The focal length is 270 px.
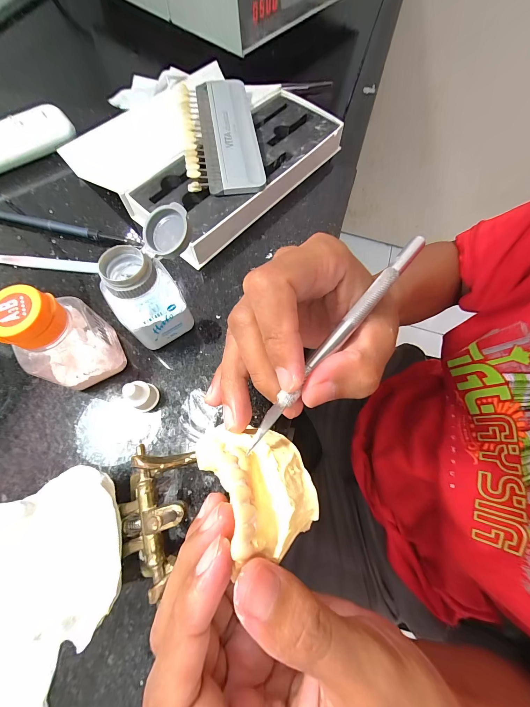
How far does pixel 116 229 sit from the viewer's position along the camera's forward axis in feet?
0.80

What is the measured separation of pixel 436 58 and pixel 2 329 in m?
1.17

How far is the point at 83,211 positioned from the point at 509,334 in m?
0.40

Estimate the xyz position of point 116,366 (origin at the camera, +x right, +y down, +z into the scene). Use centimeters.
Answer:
(-10.5, 0.9, 18.9)

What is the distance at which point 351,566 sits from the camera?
1.204 feet

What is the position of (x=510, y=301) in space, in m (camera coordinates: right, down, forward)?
(0.237, -0.050, 0.257)

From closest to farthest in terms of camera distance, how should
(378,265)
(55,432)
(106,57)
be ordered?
(55,432)
(106,57)
(378,265)

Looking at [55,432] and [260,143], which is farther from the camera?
[260,143]

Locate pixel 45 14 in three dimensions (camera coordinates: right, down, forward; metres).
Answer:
(-0.353, -0.546, 0.430)

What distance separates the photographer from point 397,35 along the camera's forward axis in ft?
1.96

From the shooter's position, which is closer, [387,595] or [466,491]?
[466,491]

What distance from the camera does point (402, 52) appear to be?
0.65 meters

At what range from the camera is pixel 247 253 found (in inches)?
9.29

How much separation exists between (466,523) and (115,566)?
0.976 ft

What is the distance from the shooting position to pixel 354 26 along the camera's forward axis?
1.600 ft

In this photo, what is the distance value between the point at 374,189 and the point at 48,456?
1264mm

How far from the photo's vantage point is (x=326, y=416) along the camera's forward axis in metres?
0.45

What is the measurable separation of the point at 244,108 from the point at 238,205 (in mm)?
120

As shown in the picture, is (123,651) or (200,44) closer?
(123,651)

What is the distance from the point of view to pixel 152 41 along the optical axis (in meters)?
0.42

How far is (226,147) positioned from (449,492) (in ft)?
1.29

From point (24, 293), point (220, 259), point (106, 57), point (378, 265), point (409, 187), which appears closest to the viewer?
point (24, 293)

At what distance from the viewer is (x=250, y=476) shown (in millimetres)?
103
